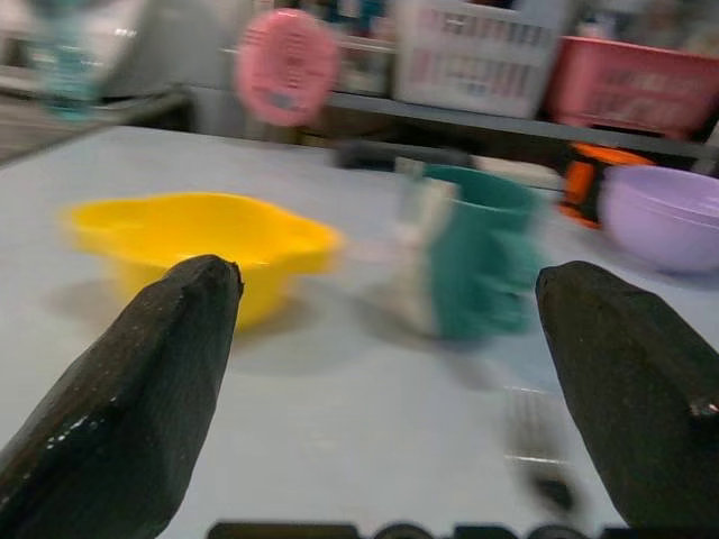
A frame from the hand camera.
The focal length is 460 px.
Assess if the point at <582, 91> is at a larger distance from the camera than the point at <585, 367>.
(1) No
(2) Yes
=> (2) Yes
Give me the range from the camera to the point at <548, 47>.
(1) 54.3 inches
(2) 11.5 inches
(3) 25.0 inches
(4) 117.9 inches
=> (3) 25.0 inches
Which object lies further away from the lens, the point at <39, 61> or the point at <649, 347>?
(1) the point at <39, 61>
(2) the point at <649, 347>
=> (1) the point at <39, 61>
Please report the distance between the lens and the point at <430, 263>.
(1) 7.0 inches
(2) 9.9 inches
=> (2) 9.9 inches
